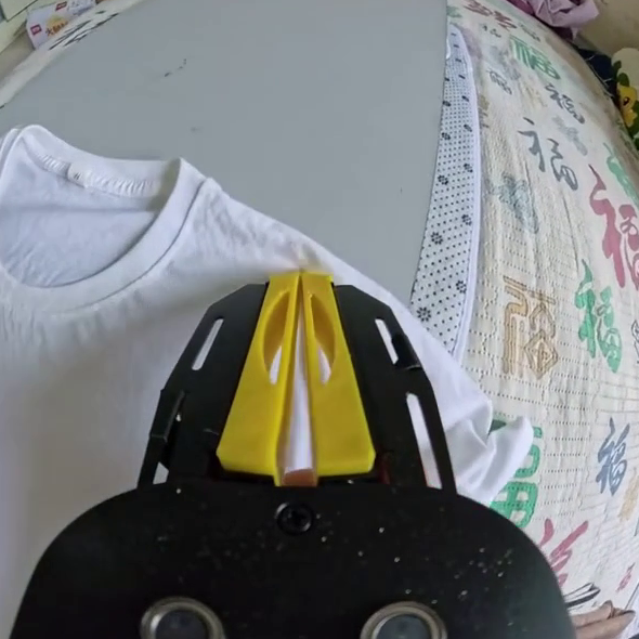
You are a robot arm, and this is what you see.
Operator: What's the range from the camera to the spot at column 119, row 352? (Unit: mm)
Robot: 160 mm
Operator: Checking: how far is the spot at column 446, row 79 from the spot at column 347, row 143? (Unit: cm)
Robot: 23.5 cm
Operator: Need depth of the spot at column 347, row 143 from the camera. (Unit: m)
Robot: 0.238 m
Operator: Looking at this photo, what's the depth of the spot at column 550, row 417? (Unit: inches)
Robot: 9.0 in
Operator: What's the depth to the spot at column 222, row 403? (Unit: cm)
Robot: 7.2 cm
